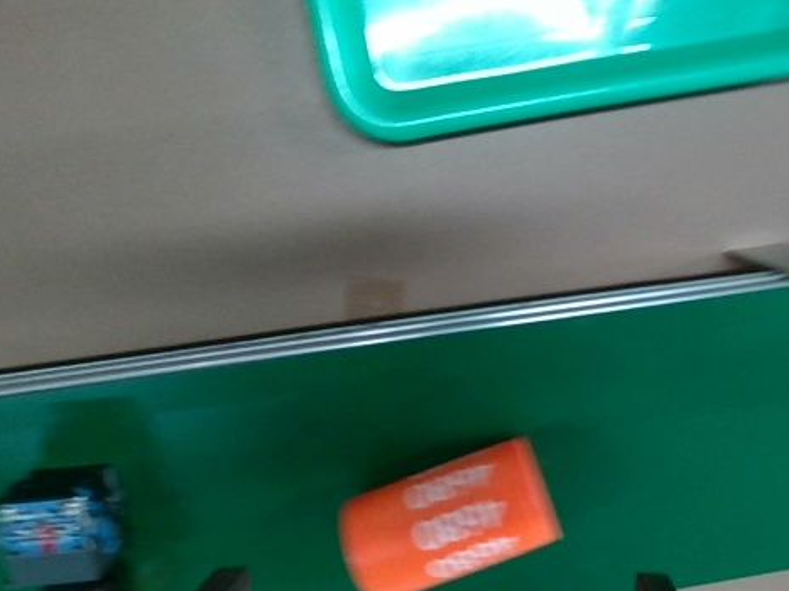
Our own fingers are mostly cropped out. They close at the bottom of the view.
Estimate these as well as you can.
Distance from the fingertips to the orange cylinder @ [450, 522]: 9.6 cm.
